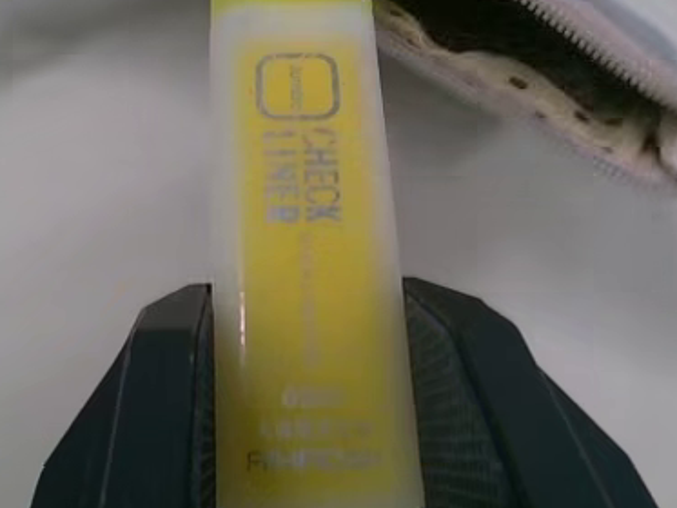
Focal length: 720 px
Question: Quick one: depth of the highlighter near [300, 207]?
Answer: About 9.2 centimeters.

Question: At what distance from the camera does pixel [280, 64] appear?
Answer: About 10.0 centimeters.

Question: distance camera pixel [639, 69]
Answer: About 13.3 centimeters.

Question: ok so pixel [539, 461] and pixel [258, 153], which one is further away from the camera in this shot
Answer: Pixel [258, 153].

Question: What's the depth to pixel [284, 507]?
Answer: About 8.1 centimeters.

